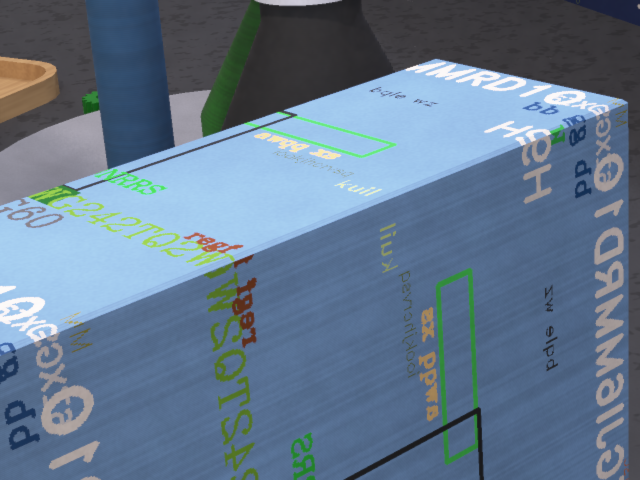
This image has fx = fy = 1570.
I'm trying to figure out if the surface at (581, 225) or the surface at (36, 79) is closer to the camera. Which?
1) the surface at (36, 79)
2) the surface at (581, 225)

2

The surface at (207, 56) or the surface at (7, 192), farther from camera?
1) the surface at (207, 56)
2) the surface at (7, 192)

1

Determine whether the surface at (602, 267) is positioned at a distance of less than 78 cm from the camera.
1) No
2) Yes

2

Can you tell me which is farther away, the surface at (327, 57) or the surface at (191, 121)?
1) the surface at (327, 57)
2) the surface at (191, 121)

2

Judging from the image, how far is the surface at (327, 57) from the surface at (7, 192)?
1) 22.4 cm
2) 12.5 cm
3) 7.0 cm
4) 40.0 cm

4

How far is it from the surface at (581, 225) over to the surface at (191, 121)?
1) 54.0 cm
2) 99.0 cm
3) 29.5 cm

1

